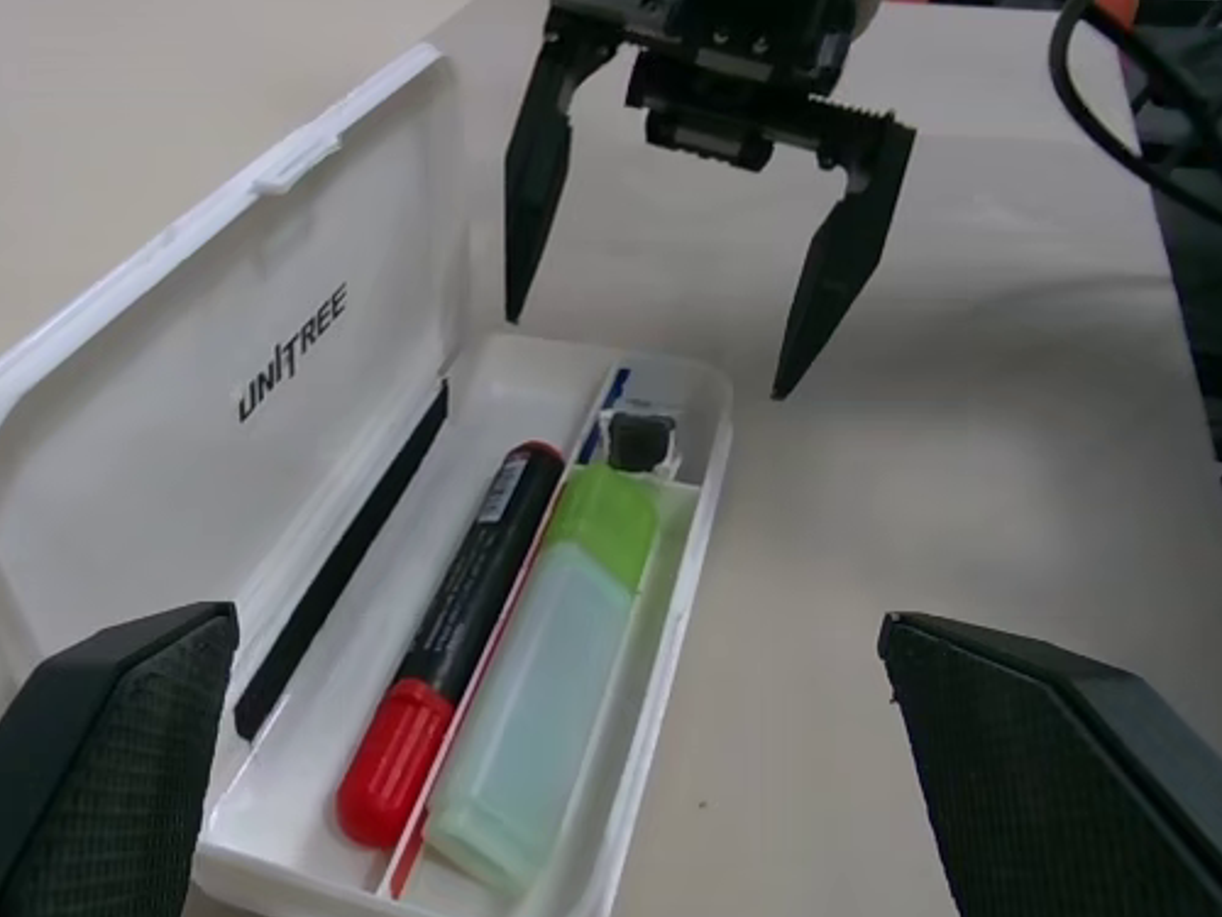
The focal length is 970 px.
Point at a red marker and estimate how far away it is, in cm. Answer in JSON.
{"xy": [382, 786], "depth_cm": 18.9}
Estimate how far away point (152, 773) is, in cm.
7.9
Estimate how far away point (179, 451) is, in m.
0.179
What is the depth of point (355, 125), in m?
0.201
